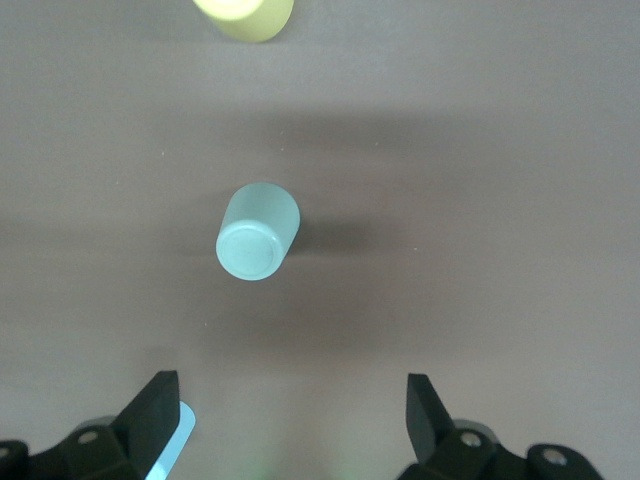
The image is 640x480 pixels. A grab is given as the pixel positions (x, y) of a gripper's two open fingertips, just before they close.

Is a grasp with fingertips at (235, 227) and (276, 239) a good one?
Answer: No

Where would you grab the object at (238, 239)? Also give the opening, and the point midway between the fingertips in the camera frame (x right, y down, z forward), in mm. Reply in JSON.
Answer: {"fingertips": [[212, 216], [297, 250]], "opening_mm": 81, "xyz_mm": [-60, -7, 345]}

